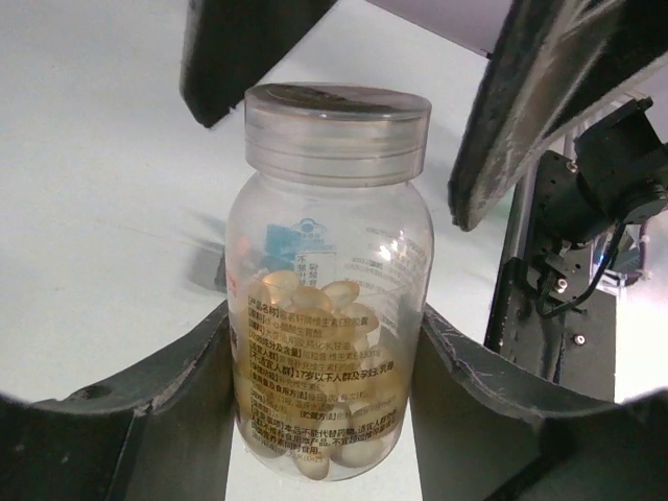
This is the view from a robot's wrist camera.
A string stretched from the point at (63, 78) to the point at (169, 103) would measure 102 mm.
The distance between the lens and the point at (222, 279) is 380 mm.
Of the point at (169, 103) and the point at (318, 34), the camera is farther from the point at (318, 34).
Measured in 3D, the distance from the point at (280, 112) to the point at (192, 105) is 47 mm.
Measured point to point, the point at (318, 34) and the point at (340, 23) are 42 mm apart.
The estimated depth of the point at (340, 23) from the camera is 574 mm.
Between the point at (63, 78) and the point at (192, 105), the one that lies farther from the camera is the point at (63, 78).
The camera is separated from the point at (280, 112) by 83 mm.
